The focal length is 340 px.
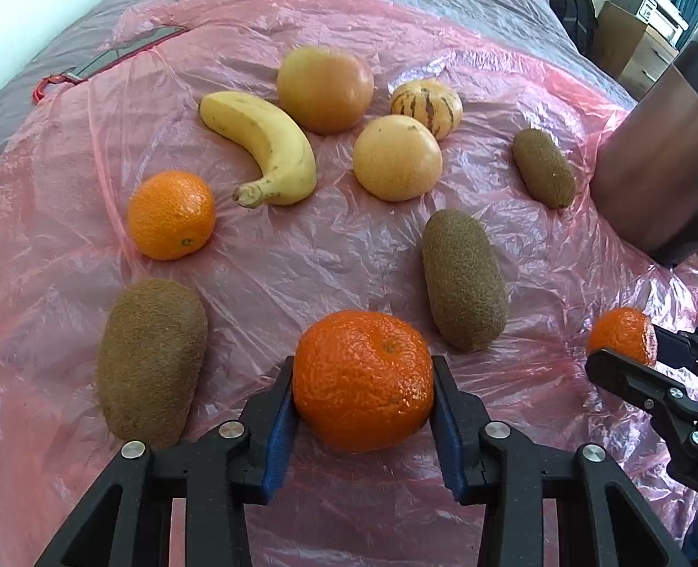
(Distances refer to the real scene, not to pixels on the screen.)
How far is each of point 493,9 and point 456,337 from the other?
96.0cm

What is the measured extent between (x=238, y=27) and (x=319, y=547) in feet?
1.35

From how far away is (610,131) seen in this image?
0.896 ft

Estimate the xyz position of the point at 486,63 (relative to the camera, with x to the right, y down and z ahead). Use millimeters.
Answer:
(148, -240, 291)

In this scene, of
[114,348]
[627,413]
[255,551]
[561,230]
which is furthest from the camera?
[561,230]

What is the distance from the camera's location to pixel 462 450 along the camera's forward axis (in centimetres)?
7.1

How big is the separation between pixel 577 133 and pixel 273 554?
0.41 meters

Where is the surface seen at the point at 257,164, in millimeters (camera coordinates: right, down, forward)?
(-54, -69, 185)

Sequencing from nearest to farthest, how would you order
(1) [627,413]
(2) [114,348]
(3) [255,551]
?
(3) [255,551], (2) [114,348], (1) [627,413]

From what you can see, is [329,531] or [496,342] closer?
[329,531]

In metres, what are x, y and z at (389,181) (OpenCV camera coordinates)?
(0.022, -0.055, 0.176)

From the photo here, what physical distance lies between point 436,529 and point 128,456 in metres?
0.10

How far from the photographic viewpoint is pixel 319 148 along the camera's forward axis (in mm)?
203

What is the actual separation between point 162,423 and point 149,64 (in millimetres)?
293

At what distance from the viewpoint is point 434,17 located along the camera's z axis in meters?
0.34

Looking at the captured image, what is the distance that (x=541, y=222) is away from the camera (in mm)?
194

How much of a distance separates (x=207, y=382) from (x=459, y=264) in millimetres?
119

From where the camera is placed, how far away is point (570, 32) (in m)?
1.04

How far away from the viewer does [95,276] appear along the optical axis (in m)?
0.13

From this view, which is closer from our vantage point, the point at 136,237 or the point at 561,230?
the point at 136,237

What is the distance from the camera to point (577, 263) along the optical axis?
0.18 meters

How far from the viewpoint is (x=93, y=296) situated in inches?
4.88

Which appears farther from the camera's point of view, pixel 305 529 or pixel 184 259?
pixel 184 259
